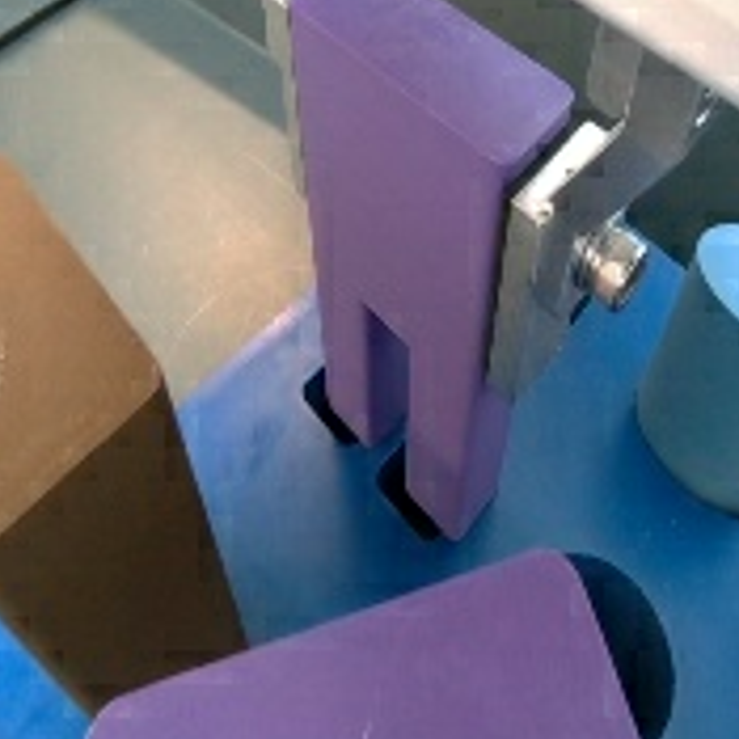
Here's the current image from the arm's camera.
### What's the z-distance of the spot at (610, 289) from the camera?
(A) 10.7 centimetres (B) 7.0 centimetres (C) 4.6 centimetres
(A)

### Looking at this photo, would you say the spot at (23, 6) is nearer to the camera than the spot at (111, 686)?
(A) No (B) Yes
(A)

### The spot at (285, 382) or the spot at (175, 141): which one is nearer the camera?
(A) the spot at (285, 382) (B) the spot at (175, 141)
(A)

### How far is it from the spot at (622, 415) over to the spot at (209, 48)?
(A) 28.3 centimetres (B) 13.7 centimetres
(A)

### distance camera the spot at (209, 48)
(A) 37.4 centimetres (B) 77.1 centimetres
(A)

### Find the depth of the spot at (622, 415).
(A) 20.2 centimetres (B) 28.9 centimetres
(A)

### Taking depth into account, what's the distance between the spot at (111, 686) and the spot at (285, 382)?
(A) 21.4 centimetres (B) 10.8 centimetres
(B)

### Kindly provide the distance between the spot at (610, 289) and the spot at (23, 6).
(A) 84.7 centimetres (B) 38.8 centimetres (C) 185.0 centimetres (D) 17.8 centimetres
(B)

